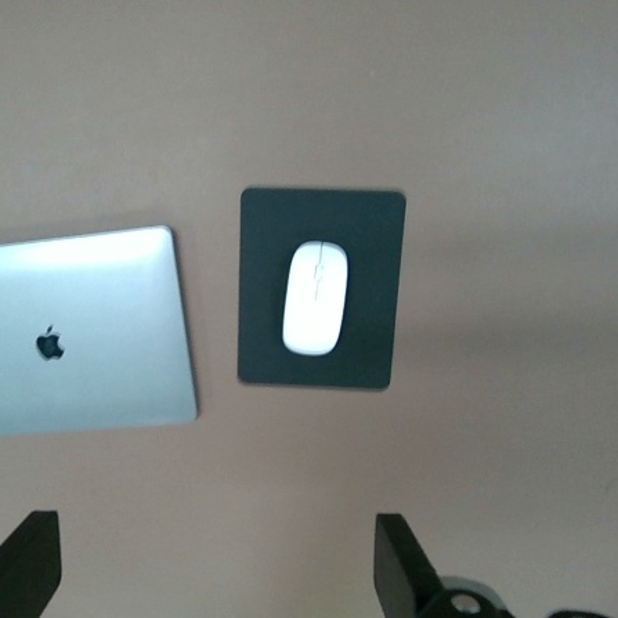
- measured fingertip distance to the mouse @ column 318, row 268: 39.8 centimetres.
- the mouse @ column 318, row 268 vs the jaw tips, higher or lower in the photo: Higher.
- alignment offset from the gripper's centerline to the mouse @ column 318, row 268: 7.7 centimetres right, 9.8 centimetres up.
